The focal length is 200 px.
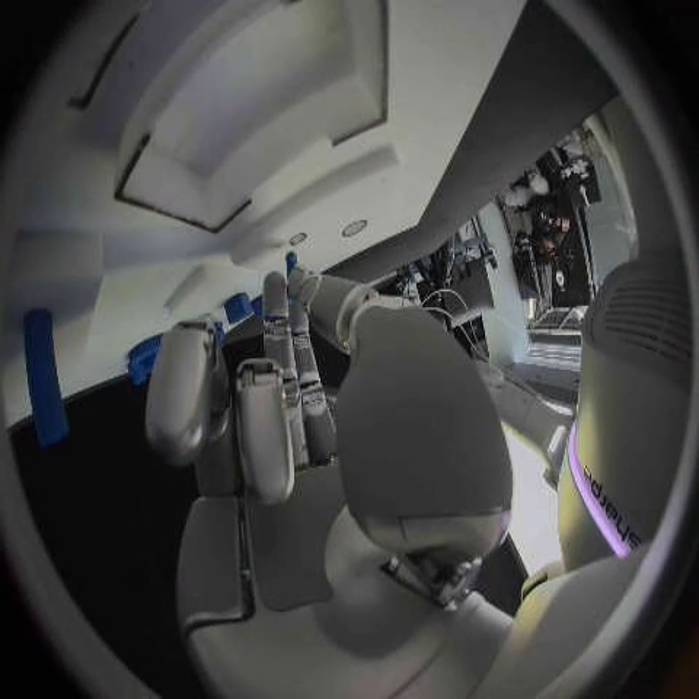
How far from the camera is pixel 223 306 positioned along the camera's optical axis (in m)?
0.168

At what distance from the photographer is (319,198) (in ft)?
0.306

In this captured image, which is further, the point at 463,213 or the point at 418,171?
the point at 463,213

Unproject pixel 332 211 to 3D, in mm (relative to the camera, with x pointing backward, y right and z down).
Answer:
(-113, -8, -69)

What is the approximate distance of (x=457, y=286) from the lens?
1324 millimetres

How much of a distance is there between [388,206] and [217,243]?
0.426 ft

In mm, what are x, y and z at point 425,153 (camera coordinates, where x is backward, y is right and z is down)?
(-93, 50, -97)

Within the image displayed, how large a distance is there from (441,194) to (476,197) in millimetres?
94

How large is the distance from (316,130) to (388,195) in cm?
10.2

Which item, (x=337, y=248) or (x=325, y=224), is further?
(x=337, y=248)

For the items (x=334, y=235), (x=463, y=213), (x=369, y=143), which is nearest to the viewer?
(x=369, y=143)

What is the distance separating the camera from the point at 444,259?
1.965 ft

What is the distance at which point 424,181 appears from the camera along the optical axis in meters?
0.127

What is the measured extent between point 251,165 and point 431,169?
130 millimetres

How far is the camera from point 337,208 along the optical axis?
112 mm

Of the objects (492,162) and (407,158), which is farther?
(492,162)

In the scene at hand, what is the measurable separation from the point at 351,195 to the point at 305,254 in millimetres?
70

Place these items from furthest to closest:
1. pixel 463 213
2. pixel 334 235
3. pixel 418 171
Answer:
pixel 463 213
pixel 334 235
pixel 418 171

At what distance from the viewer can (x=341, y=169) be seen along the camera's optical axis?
8.5cm

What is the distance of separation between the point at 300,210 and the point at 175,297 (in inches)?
4.08

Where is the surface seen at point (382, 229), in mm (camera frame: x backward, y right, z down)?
(-196, 40, -103)

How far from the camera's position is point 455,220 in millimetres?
290

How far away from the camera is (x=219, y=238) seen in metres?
0.088
